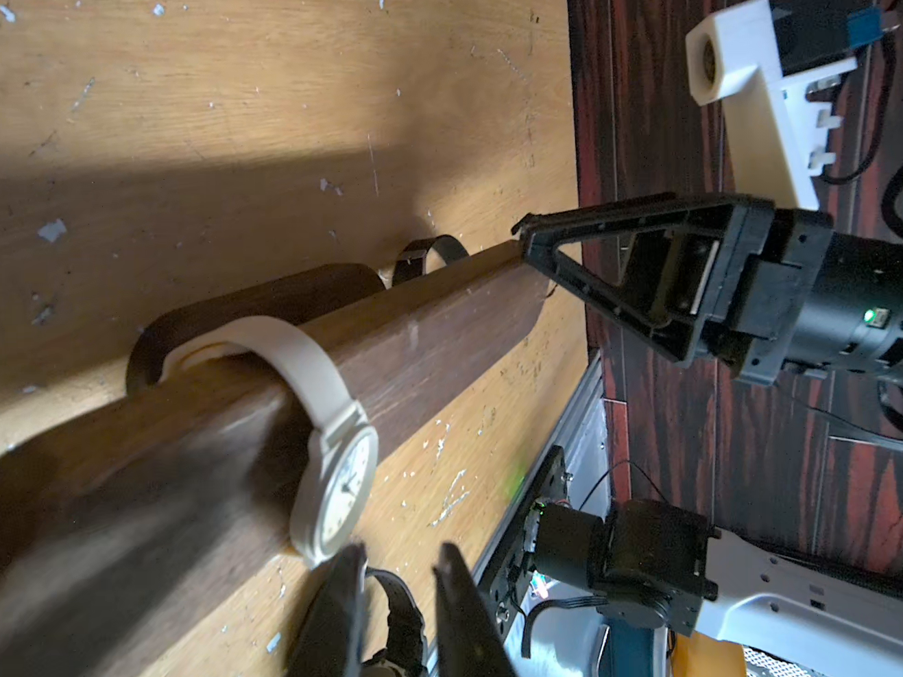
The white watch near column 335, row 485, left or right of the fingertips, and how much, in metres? left: 0.013
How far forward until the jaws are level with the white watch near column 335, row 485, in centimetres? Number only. 1.5
